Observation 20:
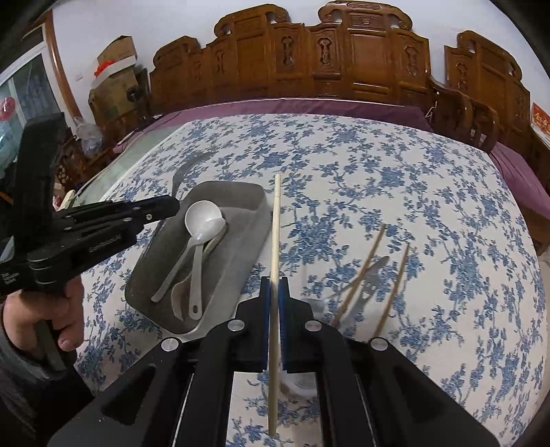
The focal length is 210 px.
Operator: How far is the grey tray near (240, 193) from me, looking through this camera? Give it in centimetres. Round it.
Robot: ~30 cm.
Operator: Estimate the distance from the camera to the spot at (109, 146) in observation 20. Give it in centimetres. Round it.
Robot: ~128 cm.
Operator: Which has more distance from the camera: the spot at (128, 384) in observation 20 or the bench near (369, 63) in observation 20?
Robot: The bench near (369, 63) in observation 20.
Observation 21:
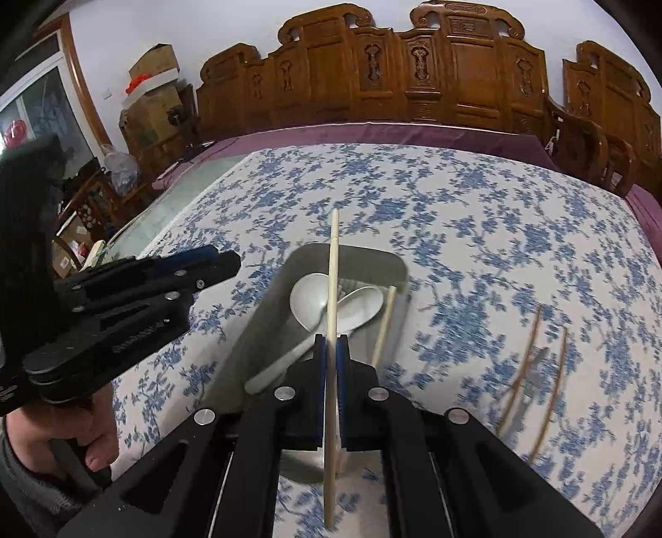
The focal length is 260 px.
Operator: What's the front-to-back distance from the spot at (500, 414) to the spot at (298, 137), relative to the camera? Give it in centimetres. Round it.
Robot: ~91 cm.
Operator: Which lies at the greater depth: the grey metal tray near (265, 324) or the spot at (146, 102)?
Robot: The spot at (146, 102).
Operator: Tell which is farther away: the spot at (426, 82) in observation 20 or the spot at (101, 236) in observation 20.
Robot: The spot at (426, 82) in observation 20.
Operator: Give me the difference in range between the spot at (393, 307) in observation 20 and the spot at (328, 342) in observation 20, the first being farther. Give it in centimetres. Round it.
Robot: ~13 cm.
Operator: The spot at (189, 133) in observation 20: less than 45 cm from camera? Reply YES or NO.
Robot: NO.
